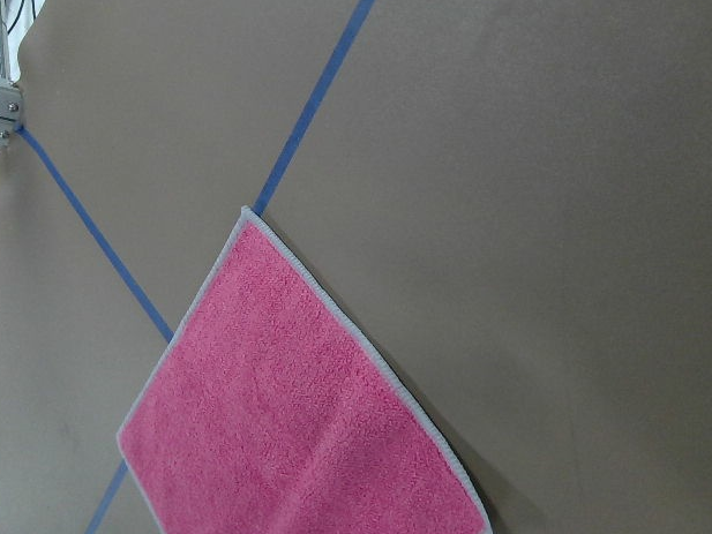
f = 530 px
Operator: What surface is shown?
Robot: It is a plain grey-brown surface marked with blue lines.
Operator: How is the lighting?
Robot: Dim, with darker areas to the right
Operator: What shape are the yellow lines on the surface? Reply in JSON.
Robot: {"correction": "the lines are blue, not yellow", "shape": "straight"}
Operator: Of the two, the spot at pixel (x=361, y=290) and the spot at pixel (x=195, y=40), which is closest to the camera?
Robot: the spot at pixel (x=361, y=290)
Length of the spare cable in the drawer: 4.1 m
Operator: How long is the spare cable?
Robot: The spare cable is 4.1 m long.
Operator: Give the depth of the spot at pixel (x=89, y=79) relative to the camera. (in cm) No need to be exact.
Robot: about 49 cm
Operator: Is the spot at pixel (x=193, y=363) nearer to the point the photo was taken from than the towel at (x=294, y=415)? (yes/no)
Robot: no
